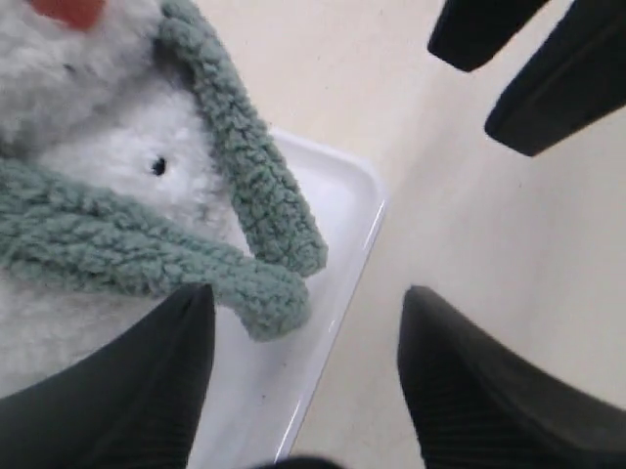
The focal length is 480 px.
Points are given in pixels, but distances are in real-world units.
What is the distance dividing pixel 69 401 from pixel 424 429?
0.230ft

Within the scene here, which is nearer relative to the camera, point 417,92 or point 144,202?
point 144,202

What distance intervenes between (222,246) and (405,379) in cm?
7.8

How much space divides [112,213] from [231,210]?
5.3cm

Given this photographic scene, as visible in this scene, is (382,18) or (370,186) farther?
(382,18)

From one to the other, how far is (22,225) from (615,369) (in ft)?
0.884

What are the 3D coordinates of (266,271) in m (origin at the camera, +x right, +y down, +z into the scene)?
(-0.016, 0.021, 0.170)

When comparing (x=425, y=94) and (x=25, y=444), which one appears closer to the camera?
(x=25, y=444)

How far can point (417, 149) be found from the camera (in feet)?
1.064

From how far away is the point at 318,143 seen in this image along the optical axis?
1.032ft

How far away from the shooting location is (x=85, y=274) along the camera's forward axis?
0.474 feet

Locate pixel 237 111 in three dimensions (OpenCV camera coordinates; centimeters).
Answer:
(-2.7, -3.7, 17.7)

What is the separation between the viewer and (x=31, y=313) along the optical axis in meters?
0.161

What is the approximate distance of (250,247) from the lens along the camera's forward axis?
0.623 feet

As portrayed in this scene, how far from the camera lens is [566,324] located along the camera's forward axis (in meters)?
0.257

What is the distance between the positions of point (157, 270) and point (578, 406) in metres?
0.116

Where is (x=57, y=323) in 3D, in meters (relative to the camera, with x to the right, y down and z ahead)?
(-0.087, 0.038, 0.166)

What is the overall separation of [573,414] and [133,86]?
0.157 m

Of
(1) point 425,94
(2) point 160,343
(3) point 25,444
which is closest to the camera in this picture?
(3) point 25,444

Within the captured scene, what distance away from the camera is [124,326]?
181 millimetres

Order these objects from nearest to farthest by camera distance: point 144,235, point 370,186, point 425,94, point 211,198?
point 144,235 → point 211,198 → point 370,186 → point 425,94

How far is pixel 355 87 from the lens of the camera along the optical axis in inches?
14.07

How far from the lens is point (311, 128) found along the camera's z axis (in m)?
0.329
